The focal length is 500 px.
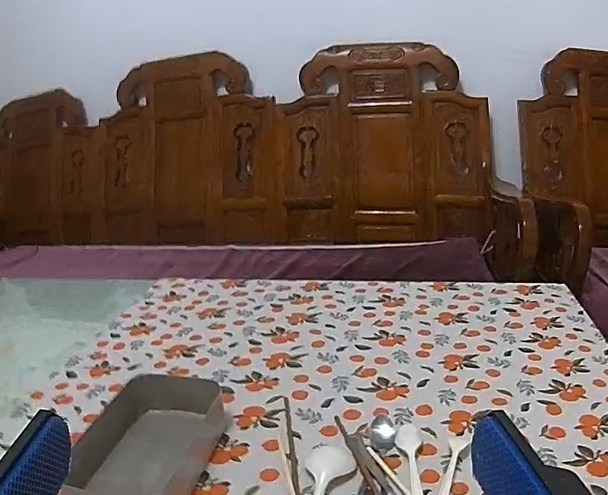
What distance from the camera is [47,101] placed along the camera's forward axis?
5.984ft

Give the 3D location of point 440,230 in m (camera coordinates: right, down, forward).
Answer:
(0.434, -0.055, 1.543)

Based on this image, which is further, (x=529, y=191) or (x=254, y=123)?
(x=254, y=123)

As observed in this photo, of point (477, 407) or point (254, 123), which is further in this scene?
point (254, 123)

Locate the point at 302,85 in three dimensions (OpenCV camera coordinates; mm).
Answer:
(-1, -546, 1618)

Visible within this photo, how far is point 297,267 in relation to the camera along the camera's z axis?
1.412 meters

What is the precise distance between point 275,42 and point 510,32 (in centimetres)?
80.5

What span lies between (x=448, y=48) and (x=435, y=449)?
1383mm

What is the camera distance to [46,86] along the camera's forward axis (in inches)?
72.55

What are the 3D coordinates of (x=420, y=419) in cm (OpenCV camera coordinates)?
(13.9, 20.0, 54.8)

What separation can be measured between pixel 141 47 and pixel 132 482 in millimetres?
1679

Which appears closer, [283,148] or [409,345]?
[409,345]

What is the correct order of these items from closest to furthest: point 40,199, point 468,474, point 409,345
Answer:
1. point 468,474
2. point 409,345
3. point 40,199

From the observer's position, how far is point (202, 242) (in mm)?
1723

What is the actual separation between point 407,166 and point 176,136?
2.677ft

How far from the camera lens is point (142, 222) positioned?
176.7 cm

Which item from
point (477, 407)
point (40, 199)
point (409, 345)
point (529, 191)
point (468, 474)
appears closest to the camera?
point (468, 474)

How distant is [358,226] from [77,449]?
49.38 inches

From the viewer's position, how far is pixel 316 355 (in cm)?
71.5

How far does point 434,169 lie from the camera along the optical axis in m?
1.544

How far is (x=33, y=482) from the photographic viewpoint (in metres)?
0.086

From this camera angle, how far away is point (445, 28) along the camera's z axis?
4.899ft

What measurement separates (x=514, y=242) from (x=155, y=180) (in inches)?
48.95
